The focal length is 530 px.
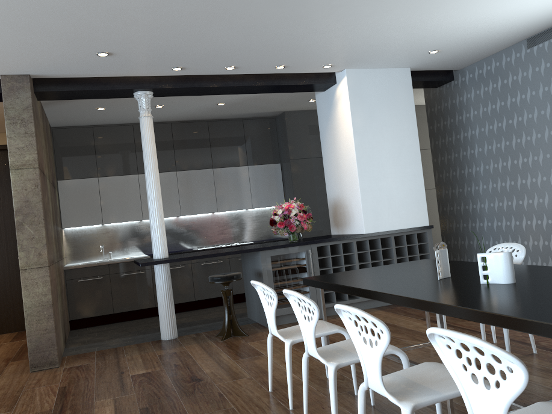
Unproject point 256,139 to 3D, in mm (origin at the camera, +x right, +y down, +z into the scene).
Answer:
(-325, -1134, 9017)

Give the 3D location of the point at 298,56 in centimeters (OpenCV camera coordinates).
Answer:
(25, -166, 591)

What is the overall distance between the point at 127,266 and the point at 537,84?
591 centimetres

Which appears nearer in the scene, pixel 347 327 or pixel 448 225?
pixel 347 327

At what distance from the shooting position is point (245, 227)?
9244 millimetres

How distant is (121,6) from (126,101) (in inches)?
118

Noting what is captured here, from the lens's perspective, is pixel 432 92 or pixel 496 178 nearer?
pixel 496 178

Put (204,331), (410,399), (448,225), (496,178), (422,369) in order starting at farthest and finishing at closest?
(448,225) > (496,178) > (204,331) > (422,369) > (410,399)

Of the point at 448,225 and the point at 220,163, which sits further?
the point at 220,163

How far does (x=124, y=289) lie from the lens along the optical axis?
7.80 meters

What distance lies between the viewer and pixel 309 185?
29.0ft

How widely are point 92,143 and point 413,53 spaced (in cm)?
488

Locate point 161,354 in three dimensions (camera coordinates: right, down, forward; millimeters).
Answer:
(-1176, 1505, 5461)

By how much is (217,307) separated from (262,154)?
8.78 feet

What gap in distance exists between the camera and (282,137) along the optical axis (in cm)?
899

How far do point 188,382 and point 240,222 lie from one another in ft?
16.5

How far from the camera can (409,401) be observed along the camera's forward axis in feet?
7.16

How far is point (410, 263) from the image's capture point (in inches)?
179

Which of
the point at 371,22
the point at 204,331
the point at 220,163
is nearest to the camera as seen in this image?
the point at 371,22

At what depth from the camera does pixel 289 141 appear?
8758 millimetres

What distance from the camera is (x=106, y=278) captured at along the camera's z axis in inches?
304

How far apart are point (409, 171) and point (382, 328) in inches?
194

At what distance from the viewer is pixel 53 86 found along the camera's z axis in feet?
19.0
